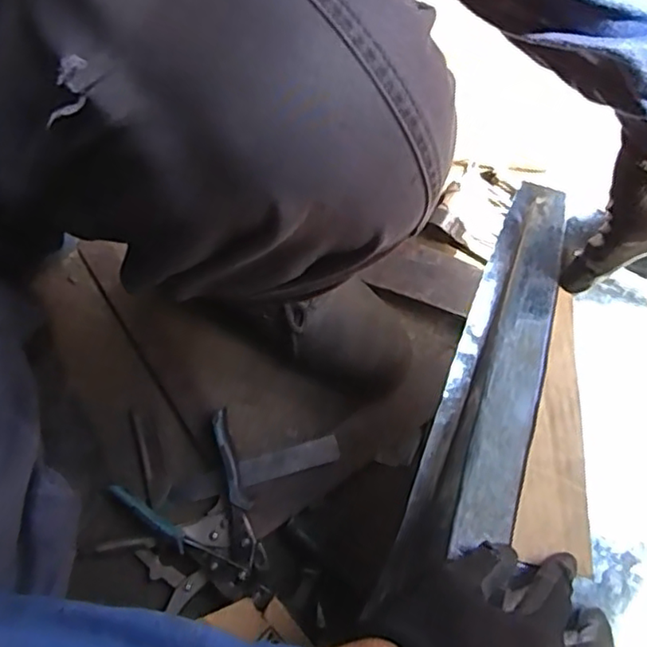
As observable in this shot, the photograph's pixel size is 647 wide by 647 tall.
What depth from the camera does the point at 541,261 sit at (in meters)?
0.468

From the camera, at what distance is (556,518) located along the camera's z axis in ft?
1.348

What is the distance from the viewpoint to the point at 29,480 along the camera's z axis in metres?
0.361

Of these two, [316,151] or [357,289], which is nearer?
[316,151]

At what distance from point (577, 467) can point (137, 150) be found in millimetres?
347

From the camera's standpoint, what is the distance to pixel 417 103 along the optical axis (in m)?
0.224

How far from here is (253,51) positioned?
0.676 feet

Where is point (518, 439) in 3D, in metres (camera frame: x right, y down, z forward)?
(0.135, 0.080, 0.426)

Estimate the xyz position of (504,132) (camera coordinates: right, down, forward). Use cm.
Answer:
(21.3, -22.4, 72.3)

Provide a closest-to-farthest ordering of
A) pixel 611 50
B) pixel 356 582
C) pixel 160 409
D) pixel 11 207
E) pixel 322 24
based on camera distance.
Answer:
1. pixel 322 24
2. pixel 611 50
3. pixel 11 207
4. pixel 356 582
5. pixel 160 409

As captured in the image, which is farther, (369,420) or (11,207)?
(369,420)

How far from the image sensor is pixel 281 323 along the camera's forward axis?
616mm

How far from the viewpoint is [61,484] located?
36.9cm

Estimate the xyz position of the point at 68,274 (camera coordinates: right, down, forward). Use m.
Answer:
(-0.306, -0.059, 0.743)

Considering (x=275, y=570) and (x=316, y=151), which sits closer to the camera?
(x=316, y=151)

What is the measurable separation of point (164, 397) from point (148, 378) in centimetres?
2.9

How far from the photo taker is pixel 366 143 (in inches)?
8.51

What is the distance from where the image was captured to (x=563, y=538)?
408 millimetres

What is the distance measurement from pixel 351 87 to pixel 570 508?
328 mm

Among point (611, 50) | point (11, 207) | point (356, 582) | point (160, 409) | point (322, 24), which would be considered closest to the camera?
point (322, 24)

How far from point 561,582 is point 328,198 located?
0.279m

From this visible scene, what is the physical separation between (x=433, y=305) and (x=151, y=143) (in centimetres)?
50.4

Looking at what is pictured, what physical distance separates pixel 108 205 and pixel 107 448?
1.503 feet
